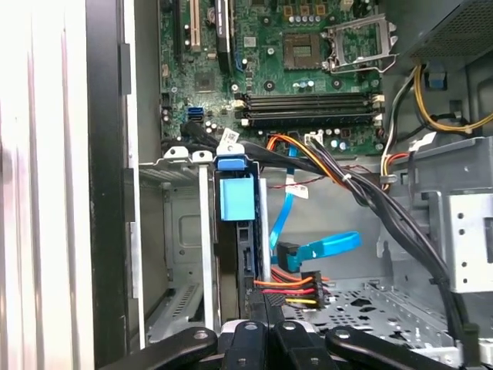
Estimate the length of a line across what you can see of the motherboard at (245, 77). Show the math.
Physical size ≈ 24.1 cm
Edges: (161, 77), (379, 77)
Size in the image = 379 - 161 = 218 px
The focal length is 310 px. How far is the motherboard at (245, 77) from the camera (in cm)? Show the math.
Depth = focal length · physical size / size in the image = 310 · 24.1 / 218 = 34.3 cm
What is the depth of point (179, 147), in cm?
19.1
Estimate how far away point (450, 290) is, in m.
0.191
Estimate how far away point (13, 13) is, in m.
0.357
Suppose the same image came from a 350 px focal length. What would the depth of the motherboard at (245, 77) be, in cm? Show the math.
Depth = focal length · physical size / size in the image = 350 · 24.1 / 218 = 38.7 cm
